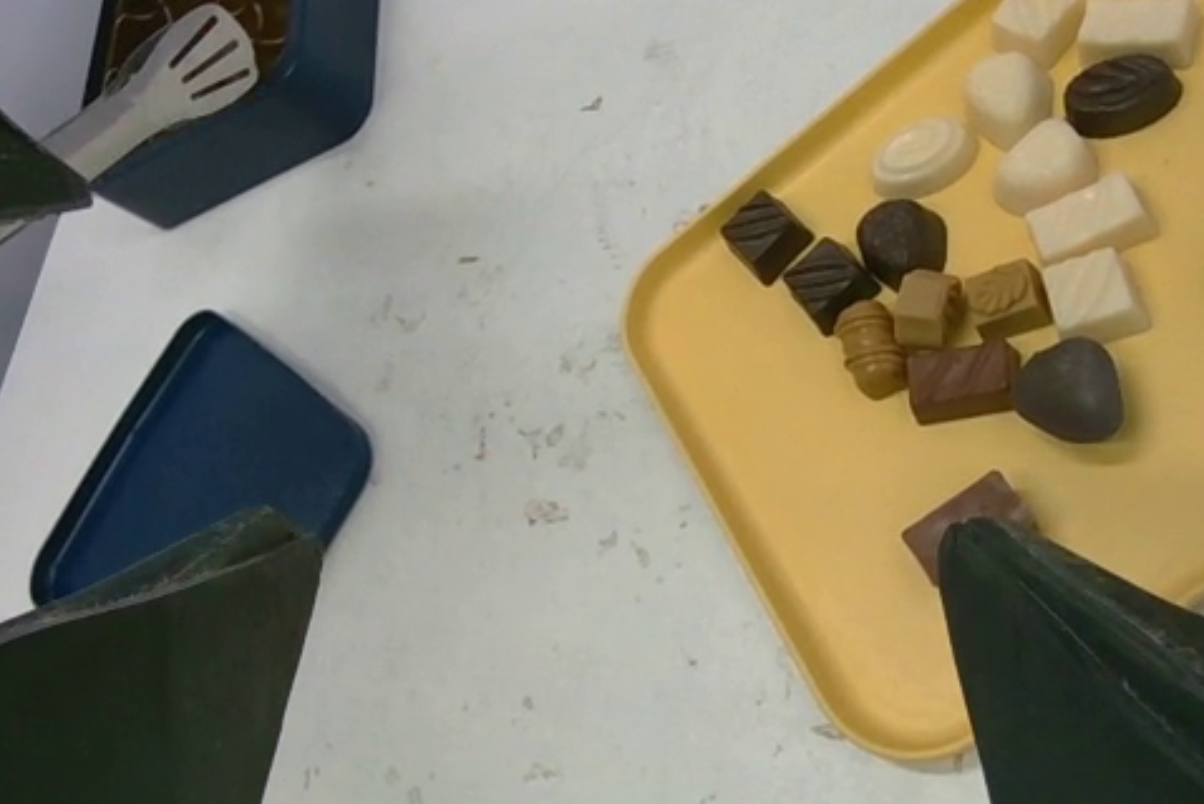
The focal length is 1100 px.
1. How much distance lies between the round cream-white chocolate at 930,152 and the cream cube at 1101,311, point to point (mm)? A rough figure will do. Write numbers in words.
Eighty-nine millimetres
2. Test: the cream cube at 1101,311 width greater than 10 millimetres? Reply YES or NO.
YES
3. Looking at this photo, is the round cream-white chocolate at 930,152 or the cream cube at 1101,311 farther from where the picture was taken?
The round cream-white chocolate
